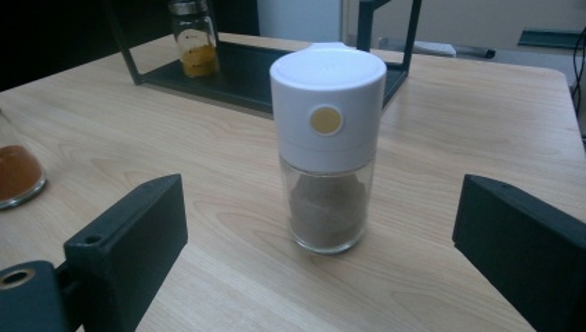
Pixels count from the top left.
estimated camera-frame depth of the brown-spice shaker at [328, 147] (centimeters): 16.4
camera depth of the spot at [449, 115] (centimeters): 39.3
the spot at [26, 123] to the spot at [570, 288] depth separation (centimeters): 38.3
